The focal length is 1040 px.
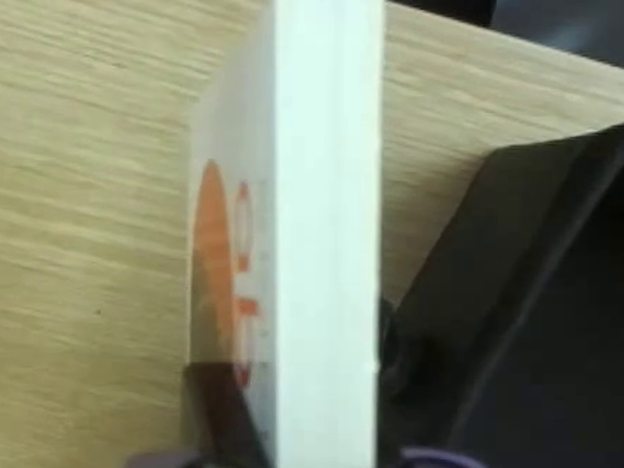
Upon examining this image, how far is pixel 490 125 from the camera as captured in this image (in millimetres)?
309

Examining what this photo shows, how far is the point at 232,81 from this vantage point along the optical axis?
159 millimetres

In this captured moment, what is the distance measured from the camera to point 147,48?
0.939ft

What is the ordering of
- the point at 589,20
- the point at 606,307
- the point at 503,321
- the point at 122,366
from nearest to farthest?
1. the point at 503,321
2. the point at 122,366
3. the point at 606,307
4. the point at 589,20

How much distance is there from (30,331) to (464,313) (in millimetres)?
114

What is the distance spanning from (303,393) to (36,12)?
0.182 m

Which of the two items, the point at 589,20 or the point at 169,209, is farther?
the point at 589,20

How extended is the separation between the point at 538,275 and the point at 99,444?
124 millimetres

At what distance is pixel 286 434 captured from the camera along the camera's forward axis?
0.440 feet

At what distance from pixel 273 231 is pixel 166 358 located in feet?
0.527

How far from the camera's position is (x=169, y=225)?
0.287 metres

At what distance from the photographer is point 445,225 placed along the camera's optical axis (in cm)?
30.6

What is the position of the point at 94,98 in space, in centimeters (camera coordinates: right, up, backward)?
(-5.9, 3.8, -28.2)

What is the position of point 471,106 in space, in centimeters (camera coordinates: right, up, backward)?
(4.3, 3.5, -30.8)

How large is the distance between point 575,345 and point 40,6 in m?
0.177

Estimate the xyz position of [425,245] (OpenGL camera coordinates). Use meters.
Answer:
(0.030, -0.004, -0.305)

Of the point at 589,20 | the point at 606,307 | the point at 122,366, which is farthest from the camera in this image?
the point at 589,20

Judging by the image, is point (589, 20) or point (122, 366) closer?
point (122, 366)

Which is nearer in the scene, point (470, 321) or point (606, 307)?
point (470, 321)

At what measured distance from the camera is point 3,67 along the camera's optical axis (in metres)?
0.276

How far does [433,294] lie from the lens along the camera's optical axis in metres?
0.276

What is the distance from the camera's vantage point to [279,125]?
0.423 feet

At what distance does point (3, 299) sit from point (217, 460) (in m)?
0.163
